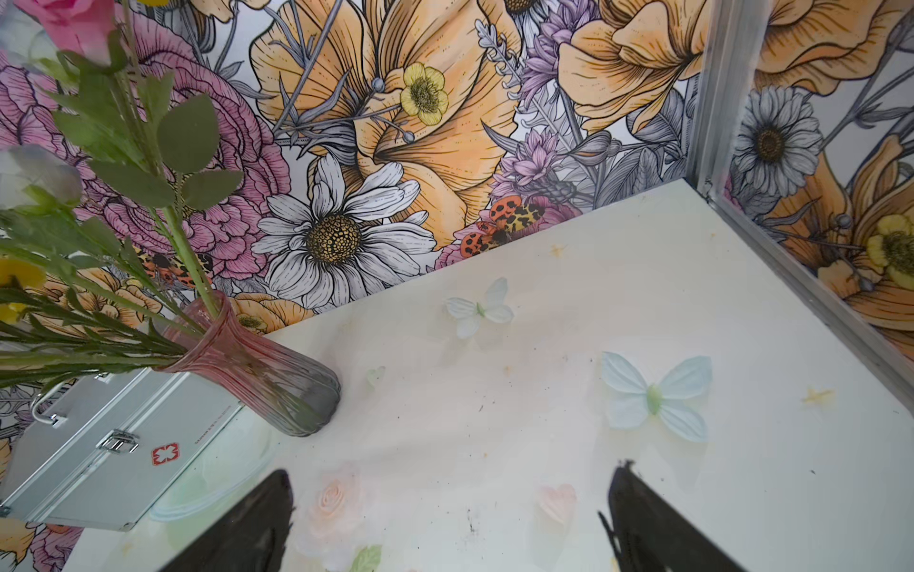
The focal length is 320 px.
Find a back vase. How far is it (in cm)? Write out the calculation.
Location: (257, 366)
Endpoints: (201, 337), (338, 404)
Apparent size = √((338 − 201)² + (404 − 337)²) = 153 px
Real size ≈ 20.2 cm
Depth = focal length × real size ÷ apparent size = 320 × 20.2 ÷ 153 = 42.2 cm
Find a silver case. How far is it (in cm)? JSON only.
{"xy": [99, 455], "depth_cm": 46.1}
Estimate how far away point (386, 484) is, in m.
0.388
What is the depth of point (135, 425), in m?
0.478
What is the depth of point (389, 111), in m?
0.406
